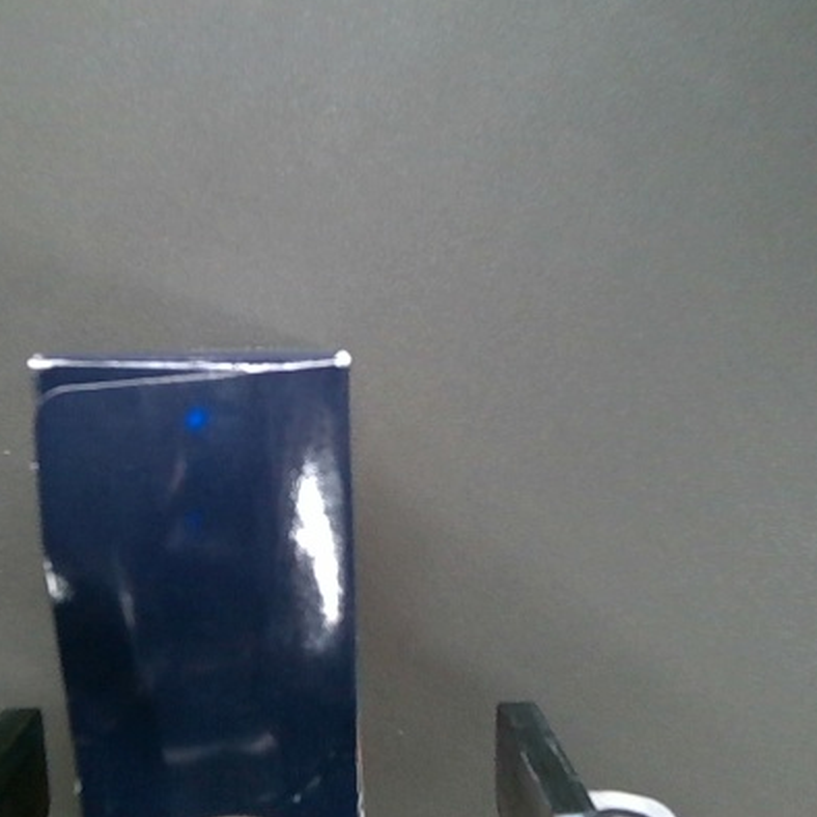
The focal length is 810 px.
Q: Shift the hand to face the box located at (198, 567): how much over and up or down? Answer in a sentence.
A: Adjust 0.6 cm left and 4.2 cm up.
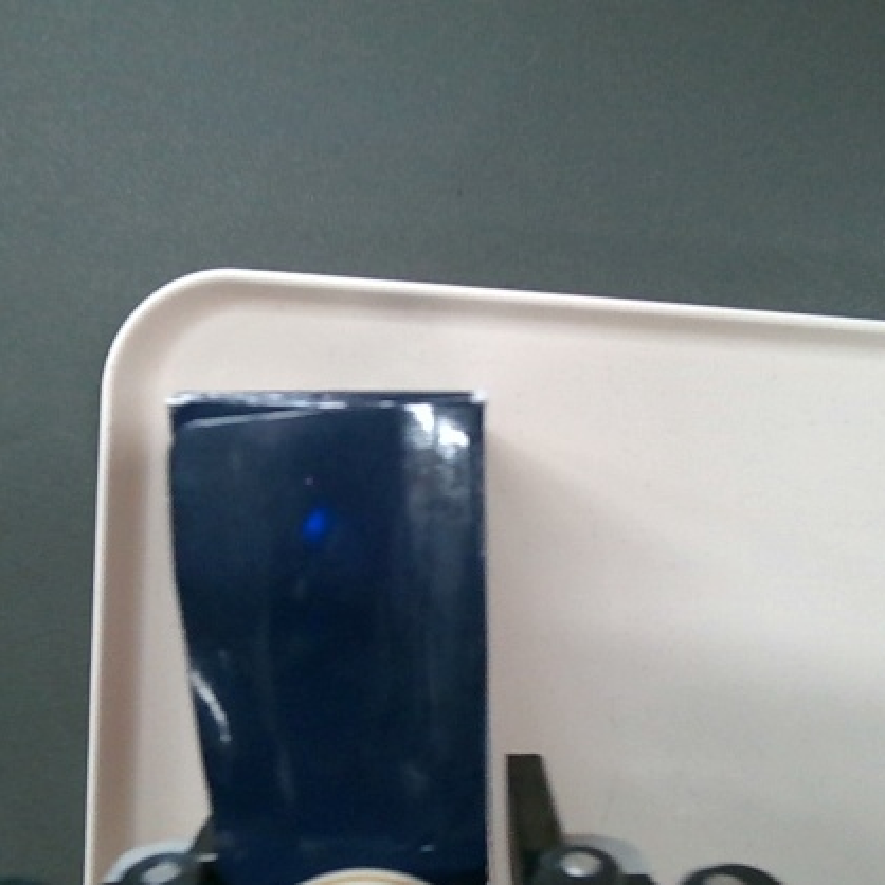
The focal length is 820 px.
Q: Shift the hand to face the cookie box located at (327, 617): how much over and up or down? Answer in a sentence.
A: Adjust 0.4 cm left and 4.8 cm up.
